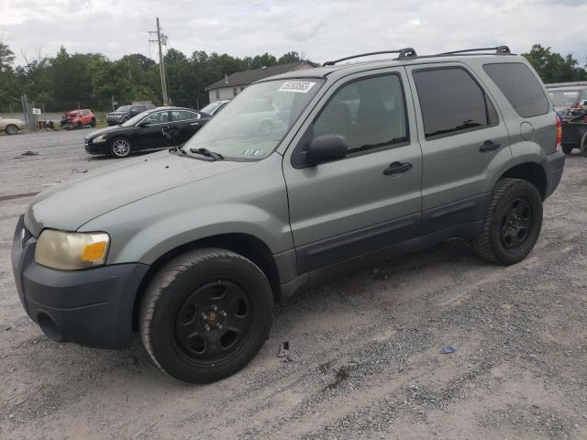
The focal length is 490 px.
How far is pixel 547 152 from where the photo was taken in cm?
457

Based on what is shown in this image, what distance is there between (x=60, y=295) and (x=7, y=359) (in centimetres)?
121

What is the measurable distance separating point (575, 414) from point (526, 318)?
3.55 feet

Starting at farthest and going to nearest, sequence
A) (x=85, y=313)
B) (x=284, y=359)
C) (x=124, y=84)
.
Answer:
(x=124, y=84), (x=284, y=359), (x=85, y=313)

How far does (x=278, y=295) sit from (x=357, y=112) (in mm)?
1420

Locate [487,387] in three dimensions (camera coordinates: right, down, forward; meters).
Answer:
(1.11, 0.96, 2.80)

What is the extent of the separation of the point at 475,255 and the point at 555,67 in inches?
2166

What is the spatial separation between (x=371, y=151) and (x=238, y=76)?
76.8 meters

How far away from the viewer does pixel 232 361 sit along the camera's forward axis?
3.01 meters

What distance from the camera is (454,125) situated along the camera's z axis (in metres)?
3.95

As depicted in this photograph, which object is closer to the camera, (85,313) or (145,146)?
(85,313)

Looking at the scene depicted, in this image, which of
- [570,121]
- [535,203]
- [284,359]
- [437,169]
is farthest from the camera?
[570,121]

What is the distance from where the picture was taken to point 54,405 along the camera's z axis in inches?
113

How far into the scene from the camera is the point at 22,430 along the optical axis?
2.66m

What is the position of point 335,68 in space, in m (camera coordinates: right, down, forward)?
(0.31, -1.14, 3.66)

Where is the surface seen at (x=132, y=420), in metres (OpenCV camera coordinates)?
(-0.89, 1.11, 2.70)

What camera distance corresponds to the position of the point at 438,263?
15.4 ft

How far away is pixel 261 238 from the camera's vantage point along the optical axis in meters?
3.04

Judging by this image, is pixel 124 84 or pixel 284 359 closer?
pixel 284 359

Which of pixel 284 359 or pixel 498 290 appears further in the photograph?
pixel 498 290

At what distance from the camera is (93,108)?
167 feet

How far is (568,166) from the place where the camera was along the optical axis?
9.67 meters

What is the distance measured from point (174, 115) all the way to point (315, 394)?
13.6 metres
